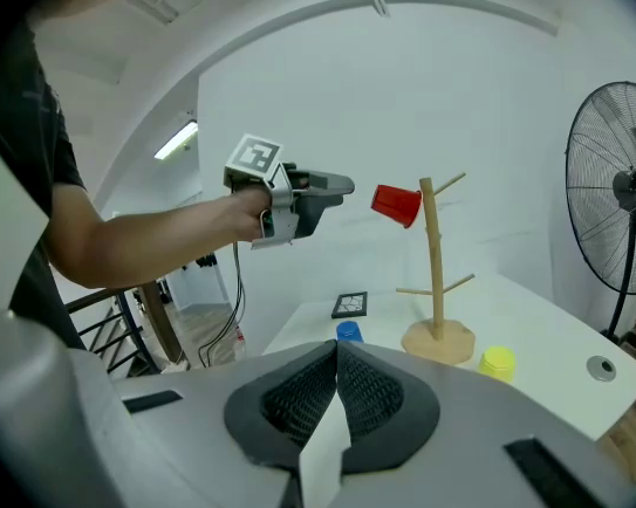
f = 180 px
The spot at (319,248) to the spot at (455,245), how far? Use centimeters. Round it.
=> The distance is about 50 cm.
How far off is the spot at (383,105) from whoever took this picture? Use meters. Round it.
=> It's about 0.50 m away.
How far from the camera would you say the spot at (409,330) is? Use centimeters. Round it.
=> I'd estimate 37 cm.
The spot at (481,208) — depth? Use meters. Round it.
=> That's 0.47 m.
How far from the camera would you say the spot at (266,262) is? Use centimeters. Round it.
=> It's roughly 75 cm from the lens.
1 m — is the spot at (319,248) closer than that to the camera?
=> Yes.
